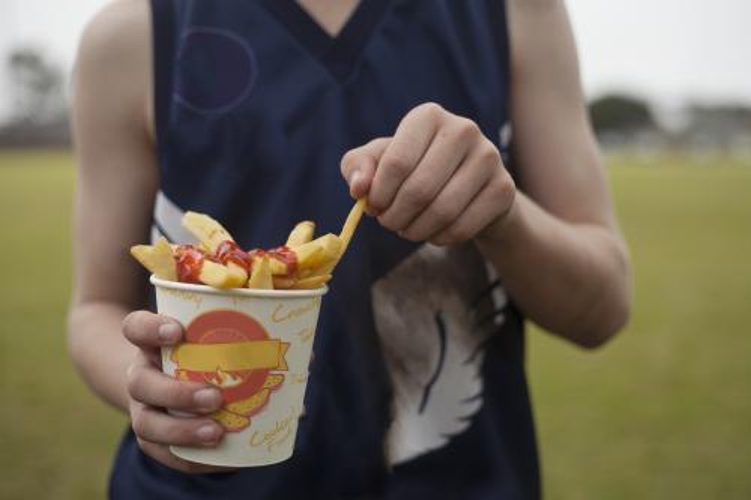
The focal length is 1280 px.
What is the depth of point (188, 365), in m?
0.646
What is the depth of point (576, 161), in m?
0.819
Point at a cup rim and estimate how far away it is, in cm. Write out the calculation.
Position in the image: (238, 290)
Opposite edges: (152, 284), (325, 293)
Apparent size = √((325 - 152)² + (293 - 284)²) = 173 px
Actual size ≈ 8.7 cm
Depth = focal length · actual size / apparent size = 1280 · 8.7 / 173 = 64.4 cm
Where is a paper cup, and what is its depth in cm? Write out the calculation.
Position in the image: (244, 364)
Opposite edges: (227, 290), (266, 464)
Apparent size = √((266 - 227)² + (464 - 290)²) = 178 px
Actual size ≈ 9.1 cm
Depth = focal length · actual size / apparent size = 1280 · 9.1 / 178 = 65.4 cm
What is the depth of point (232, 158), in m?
0.787
